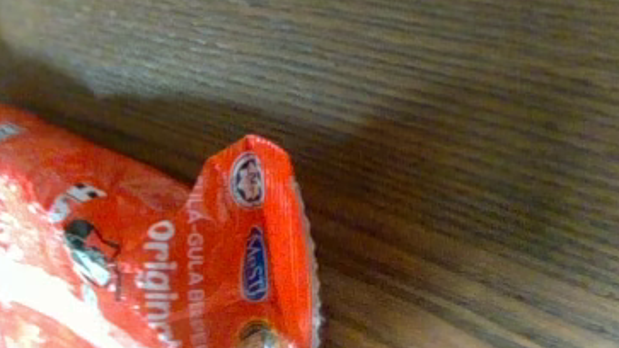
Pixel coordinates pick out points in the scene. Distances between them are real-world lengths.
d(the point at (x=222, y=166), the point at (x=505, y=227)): 5.3 centimetres
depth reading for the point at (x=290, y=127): 12.1 centimetres
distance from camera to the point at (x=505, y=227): 10.2 centimetres
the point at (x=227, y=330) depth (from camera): 10.1 centimetres
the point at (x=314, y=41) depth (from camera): 11.5 centimetres
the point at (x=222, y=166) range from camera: 10.0 centimetres
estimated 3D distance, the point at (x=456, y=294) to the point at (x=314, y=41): 5.8 centimetres
